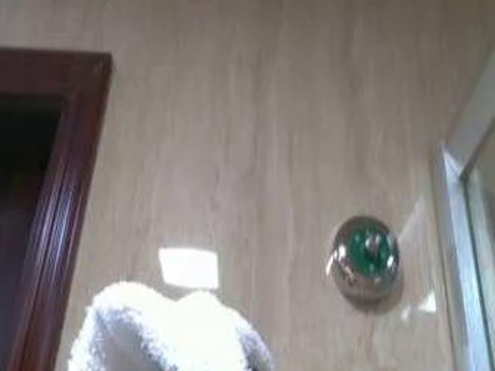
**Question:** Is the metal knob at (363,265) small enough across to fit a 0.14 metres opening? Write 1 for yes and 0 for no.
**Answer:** 1

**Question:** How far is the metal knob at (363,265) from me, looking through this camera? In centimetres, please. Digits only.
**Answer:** 65

